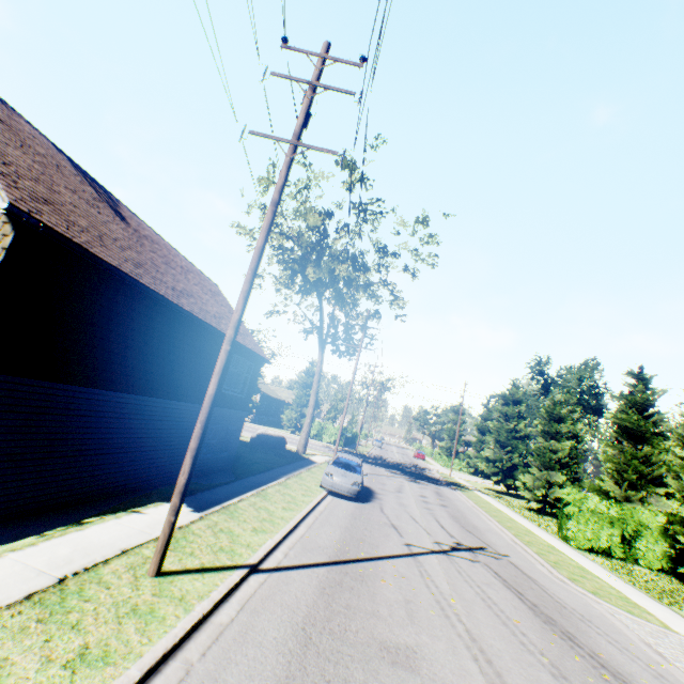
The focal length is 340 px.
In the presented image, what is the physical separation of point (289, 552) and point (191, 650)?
4.08 meters

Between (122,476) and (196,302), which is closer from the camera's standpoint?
(122,476)

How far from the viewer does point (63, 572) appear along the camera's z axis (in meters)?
5.31

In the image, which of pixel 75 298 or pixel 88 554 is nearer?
pixel 88 554

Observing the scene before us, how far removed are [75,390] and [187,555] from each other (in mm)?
5942

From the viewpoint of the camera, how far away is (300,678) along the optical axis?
178 inches

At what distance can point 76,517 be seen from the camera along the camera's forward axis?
9594 millimetres

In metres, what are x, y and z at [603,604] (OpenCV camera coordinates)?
(7.78, 7.81, 10.18)

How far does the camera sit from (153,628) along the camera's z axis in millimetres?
4590

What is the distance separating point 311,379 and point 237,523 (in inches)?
1540

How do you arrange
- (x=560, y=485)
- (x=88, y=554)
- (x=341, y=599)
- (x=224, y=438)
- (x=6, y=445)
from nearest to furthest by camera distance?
(x=88, y=554) → (x=341, y=599) → (x=6, y=445) → (x=224, y=438) → (x=560, y=485)

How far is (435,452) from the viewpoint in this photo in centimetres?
7044

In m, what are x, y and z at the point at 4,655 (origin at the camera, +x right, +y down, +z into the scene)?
(-3.62, 3.36, 3.67)

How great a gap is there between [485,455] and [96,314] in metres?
39.6

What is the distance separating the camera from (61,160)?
11.9 meters

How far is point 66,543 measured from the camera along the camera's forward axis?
6.13 meters

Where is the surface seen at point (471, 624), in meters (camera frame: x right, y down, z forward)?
(2.68, 5.83, 7.05)

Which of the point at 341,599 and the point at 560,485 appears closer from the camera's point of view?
the point at 341,599

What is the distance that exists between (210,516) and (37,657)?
5488mm

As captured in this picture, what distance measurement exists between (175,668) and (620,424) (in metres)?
30.0

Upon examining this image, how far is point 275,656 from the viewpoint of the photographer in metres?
4.80

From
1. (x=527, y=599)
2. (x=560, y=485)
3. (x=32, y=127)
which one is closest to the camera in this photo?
(x=527, y=599)

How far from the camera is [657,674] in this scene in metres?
6.88
